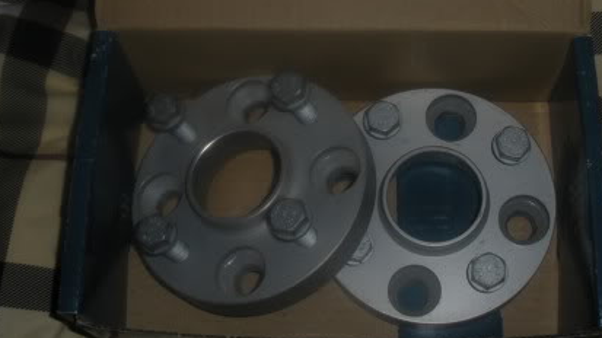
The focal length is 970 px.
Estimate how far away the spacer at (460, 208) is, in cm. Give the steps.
Opposite edges: (439, 88), (439, 326)
Actual size ≈ 12.8 cm
Apparent size = 326 - 88 = 238 px
Depth = focal length * actual size / apparent size = 970 * 12.8 / 238 = 52.2 cm
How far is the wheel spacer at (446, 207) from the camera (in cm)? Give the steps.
Opposite edges: (440, 88), (440, 326)
Actual size ≈ 12.8 cm
Apparent size = 326 - 88 = 238 px
Depth = focal length * actual size / apparent size = 970 * 12.8 / 238 = 52.2 cm
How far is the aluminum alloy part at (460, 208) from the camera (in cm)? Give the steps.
Opposite edges: (439, 88), (439, 326)
Actual size ≈ 12.8 cm
Apparent size = 326 - 88 = 238 px
Depth = focal length * actual size / apparent size = 970 * 12.8 / 238 = 52.2 cm
